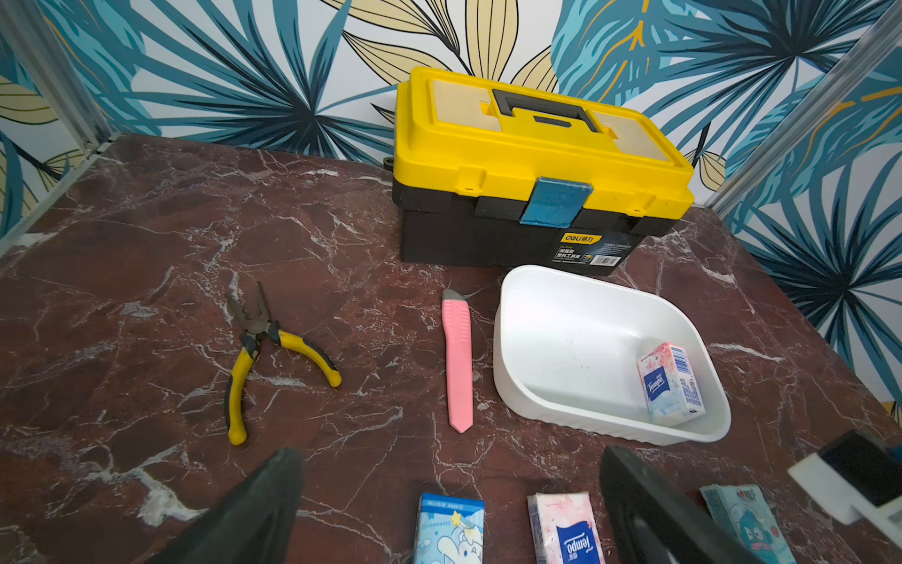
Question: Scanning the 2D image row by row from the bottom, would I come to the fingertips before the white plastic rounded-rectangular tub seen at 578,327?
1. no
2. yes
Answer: 2. yes

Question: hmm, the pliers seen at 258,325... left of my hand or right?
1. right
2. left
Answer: 2. left

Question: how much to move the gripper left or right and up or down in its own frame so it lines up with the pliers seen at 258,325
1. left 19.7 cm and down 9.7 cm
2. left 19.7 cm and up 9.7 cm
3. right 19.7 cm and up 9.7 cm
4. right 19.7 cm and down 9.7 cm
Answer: 1. left 19.7 cm and down 9.7 cm

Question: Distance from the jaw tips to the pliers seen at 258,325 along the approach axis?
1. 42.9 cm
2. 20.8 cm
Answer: 2. 20.8 cm

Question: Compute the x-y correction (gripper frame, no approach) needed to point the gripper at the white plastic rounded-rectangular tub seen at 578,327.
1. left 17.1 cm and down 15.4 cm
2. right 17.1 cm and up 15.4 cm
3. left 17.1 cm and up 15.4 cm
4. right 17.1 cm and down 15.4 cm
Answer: 4. right 17.1 cm and down 15.4 cm

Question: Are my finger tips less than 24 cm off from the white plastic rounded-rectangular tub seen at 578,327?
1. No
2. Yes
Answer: 1. No

